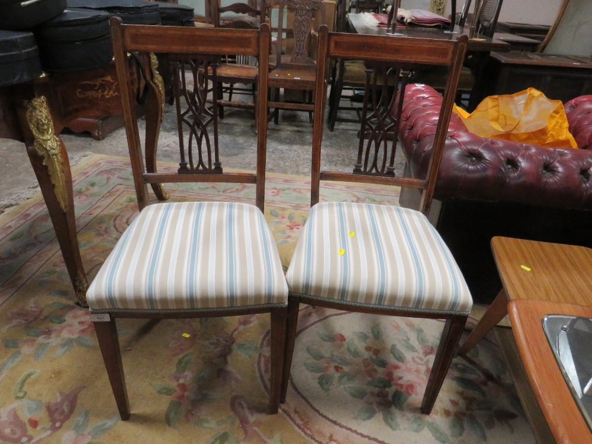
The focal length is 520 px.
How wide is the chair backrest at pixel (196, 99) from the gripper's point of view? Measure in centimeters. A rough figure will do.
42

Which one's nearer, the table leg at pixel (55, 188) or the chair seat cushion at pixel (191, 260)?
chair seat cushion

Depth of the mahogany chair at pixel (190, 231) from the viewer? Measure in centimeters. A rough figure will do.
126

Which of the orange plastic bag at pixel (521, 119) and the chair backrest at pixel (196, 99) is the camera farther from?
orange plastic bag

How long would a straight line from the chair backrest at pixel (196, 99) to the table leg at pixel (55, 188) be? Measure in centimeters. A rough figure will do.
45

